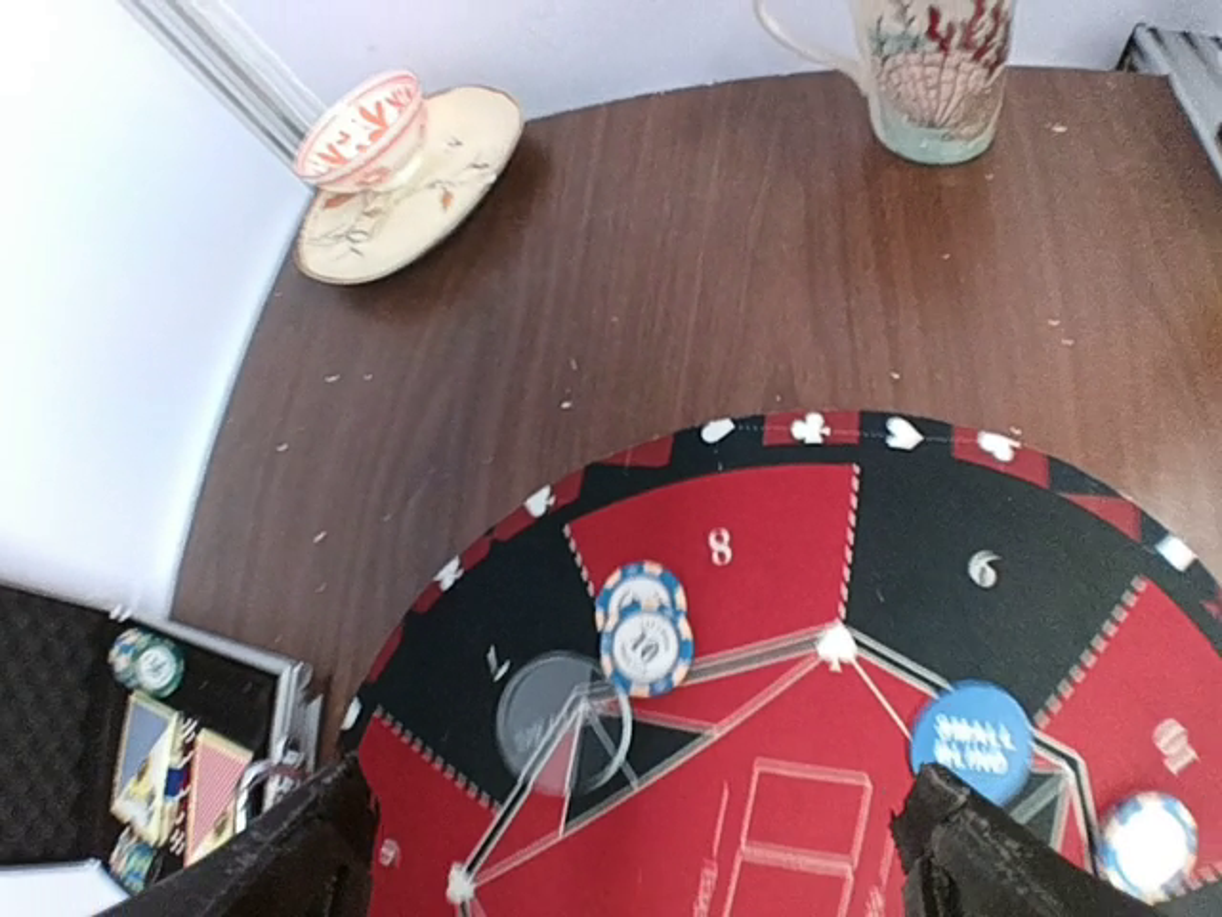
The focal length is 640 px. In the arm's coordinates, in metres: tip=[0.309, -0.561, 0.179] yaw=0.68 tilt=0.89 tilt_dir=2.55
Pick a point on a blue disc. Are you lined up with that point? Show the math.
Blue disc: pixel (972, 736)
Spot straight below the gripper: (774, 768)
Gap right in the image ≈ 0.078 m
Gap up in the image ≈ 0.005 m
Image right, in the arm's axes = (cos(yaw), sin(yaw)) = (cos(0.68), sin(0.68)) = (0.778, 0.629)
Image up, in the arm's axes = (-sin(yaw), cos(yaw)) = (-0.629, 0.778)
Move = gap right · image right + gap up · image up = 0.078 · (0.778, 0.629) + 0.005 · (-0.629, 0.778) = (0.058, 0.053) m
Goal = tip + move = (0.309, -0.561) + (0.058, 0.053) = (0.367, -0.508) m
Distance to move = √(0.058² + 0.053²) = 0.079 m
Lined up (within 0.02 m)? 0.079 ≥ 0.02, so no
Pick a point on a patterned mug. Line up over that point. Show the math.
Patterned mug: pixel (938, 77)
Spot straight below the gripper: (774, 768)
Gap right in the image ≈ 0.124 m
Gap up in the image ≈ 0.285 m
Image right, in the arm's axes = (cos(yaw), sin(yaw)) = (cos(0.68), sin(0.68)) = (0.778, 0.629)
Image up, in the arm's axes = (-sin(yaw), cos(yaw)) = (-0.629, 0.778)
Move = gap right · image right + gap up · image up = 0.124 · (0.778, 0.629) + 0.285 · (-0.629, 0.778) = (-0.083, 0.300) m
Goal = tip + move = (0.309, -0.561) + (-0.083, 0.300) = (0.226, -0.261) m
Distance to move = √((-0.083)² + 0.300²) = 0.311 m
Lined up to begin with (within 0.02 m)? 0.311 ≥ 0.02, so no
